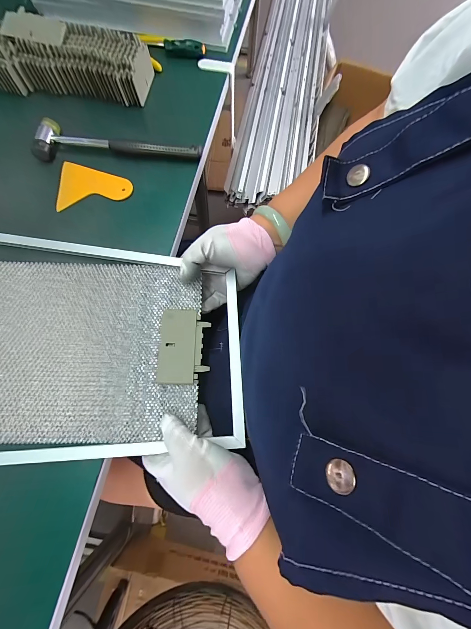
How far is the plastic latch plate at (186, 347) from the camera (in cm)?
31.4
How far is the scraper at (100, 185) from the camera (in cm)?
38.4
